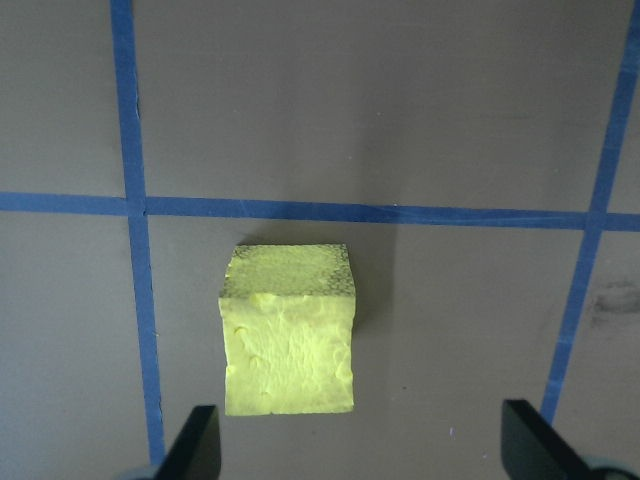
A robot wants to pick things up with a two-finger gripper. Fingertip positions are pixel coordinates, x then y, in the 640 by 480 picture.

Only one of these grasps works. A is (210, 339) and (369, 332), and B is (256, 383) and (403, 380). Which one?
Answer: A

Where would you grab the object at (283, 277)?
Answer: [[214, 324], [369, 322]]

